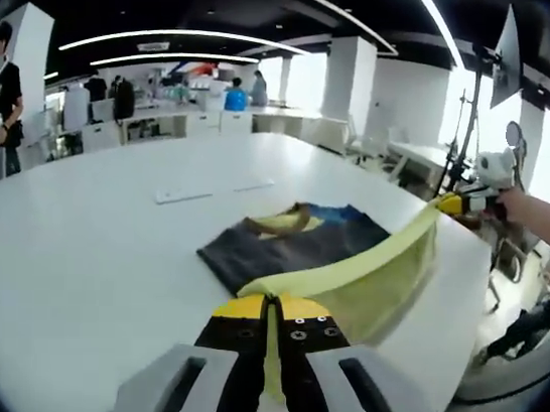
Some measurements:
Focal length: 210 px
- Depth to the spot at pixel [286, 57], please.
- 508 cm.
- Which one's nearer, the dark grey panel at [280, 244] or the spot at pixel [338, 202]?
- The dark grey panel at [280, 244].
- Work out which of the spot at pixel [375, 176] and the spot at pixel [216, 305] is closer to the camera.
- The spot at pixel [216, 305].
